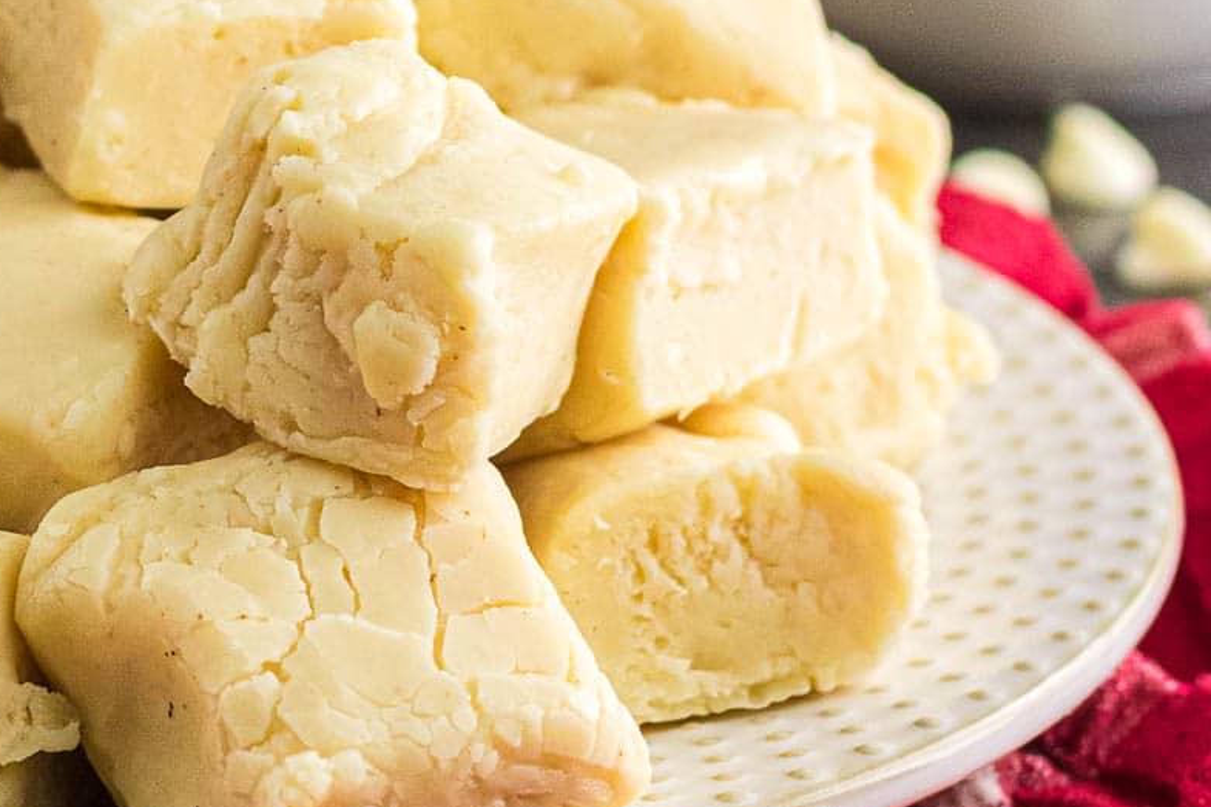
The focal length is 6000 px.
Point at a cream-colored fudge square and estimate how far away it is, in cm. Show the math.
Pixel: (324, 664)
Edge pixels: (23, 580), (640, 753)
Size in pixels = sqrt((640 - 23)^2 + (753 - 580)^2) = 641 px
Real size: about 4.2 cm
Distance = focal length * real size / size in pixels = 6000 * 4.2 / 641 = 39.3 cm
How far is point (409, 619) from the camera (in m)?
0.40
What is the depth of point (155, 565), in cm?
40.0
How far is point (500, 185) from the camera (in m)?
0.41
